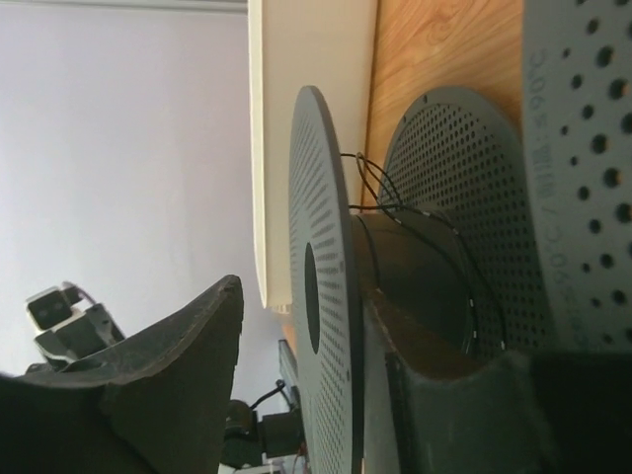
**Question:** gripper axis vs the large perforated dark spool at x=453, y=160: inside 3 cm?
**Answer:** No

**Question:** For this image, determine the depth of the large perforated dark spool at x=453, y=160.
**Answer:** 18.9 cm from the camera.

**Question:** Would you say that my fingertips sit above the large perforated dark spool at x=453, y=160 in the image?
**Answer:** No.

